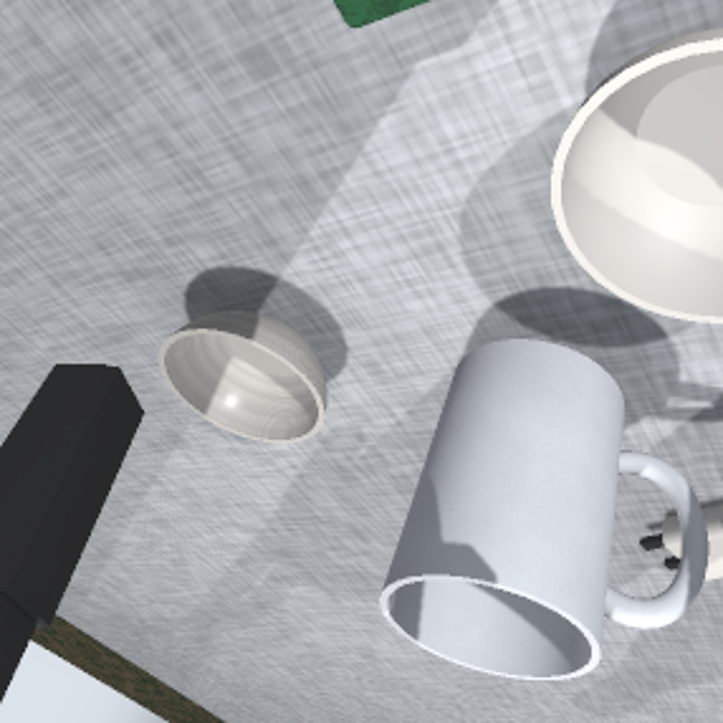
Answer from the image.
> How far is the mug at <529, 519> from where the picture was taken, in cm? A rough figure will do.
It's about 25 centimetres away.
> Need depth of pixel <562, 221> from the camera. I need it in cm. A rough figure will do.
Roughly 20 centimetres from the viewpoint.
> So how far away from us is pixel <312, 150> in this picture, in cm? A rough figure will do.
It's 26 centimetres away.
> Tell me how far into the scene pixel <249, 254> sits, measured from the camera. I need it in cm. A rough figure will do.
32 centimetres, roughly.
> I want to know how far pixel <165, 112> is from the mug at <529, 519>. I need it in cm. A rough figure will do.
Estimated: 20 centimetres.
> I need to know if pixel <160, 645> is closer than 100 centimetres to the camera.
yes
